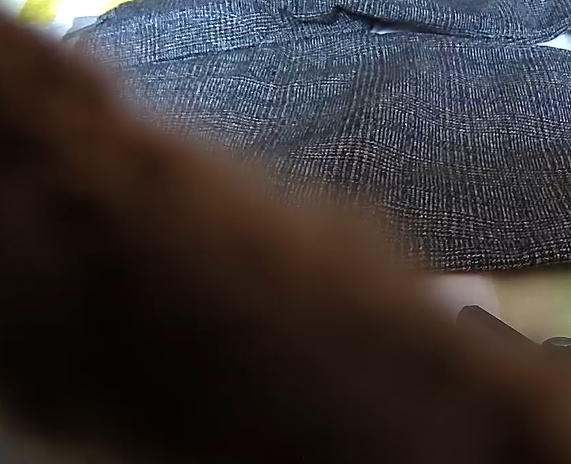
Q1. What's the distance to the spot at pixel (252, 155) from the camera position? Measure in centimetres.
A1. 24.9 cm or so.

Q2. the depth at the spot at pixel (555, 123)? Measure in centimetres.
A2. 24.2 cm or so.

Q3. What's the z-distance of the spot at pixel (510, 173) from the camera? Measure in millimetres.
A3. 219 mm from the camera.

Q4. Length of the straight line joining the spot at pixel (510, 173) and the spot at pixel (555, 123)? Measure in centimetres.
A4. approx 5.6 cm

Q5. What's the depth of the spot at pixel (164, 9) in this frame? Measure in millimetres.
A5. The depth is 359 mm.

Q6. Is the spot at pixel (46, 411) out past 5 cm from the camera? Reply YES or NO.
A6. YES

